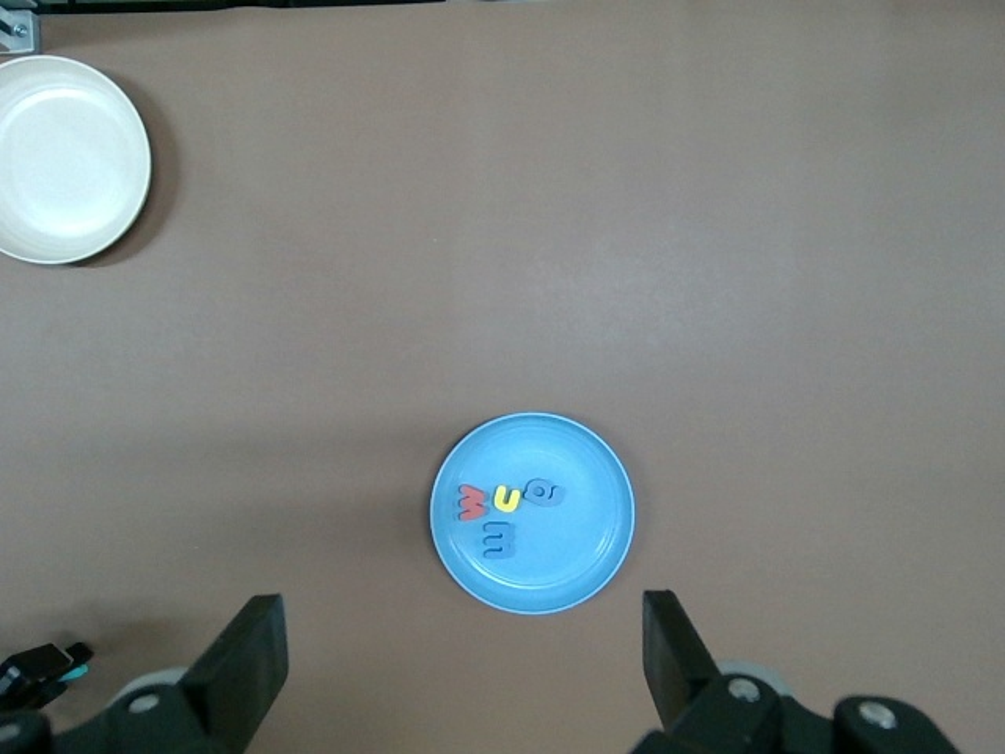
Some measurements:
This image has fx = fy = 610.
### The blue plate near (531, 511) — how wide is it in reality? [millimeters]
197mm

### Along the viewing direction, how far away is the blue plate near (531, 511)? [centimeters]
61cm

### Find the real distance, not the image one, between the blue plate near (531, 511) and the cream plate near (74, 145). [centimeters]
59cm

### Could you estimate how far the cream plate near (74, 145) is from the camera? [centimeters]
61cm

